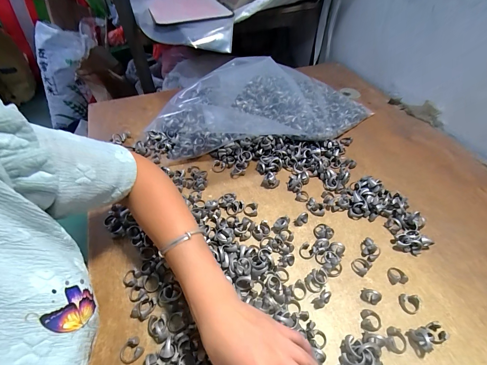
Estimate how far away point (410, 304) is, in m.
0.328
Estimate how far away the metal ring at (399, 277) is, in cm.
35.9
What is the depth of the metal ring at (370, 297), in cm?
33.5
